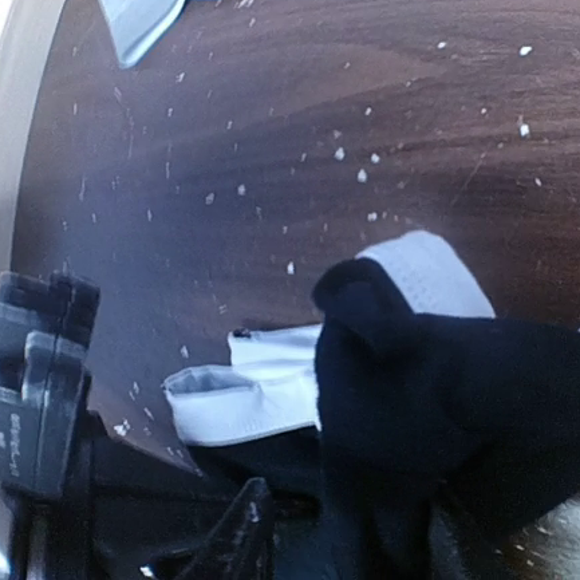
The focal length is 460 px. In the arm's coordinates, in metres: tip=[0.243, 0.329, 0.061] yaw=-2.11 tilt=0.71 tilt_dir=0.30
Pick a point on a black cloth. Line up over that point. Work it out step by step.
Black cloth: at (498, 411)
Spot straight below the gripper: (431, 431)
Offset right in the image ≈ 0.031 m
Offset up in the image ≈ 0.022 m
Image right, in the arm's axes = (cos(yaw), sin(yaw)) = (cos(-2.11), sin(-2.11)) = (-0.513, -0.858)
Image up, in the arm's axes = (-sin(yaw), cos(yaw)) = (0.858, -0.513)
Move = offset right × image right + offset up × image up = 0.031 × (-0.513, -0.858) + 0.022 × (0.858, -0.513) = (0.003, -0.038) m
Target = tip + move = (0.243, 0.329) + (0.003, -0.038) = (0.246, 0.291) m
Distance to move = √(0.003² + (-0.038)²) = 0.038 m
Lined up before moving (within 0.02 m)? 0.038 ≥ 0.02, so no
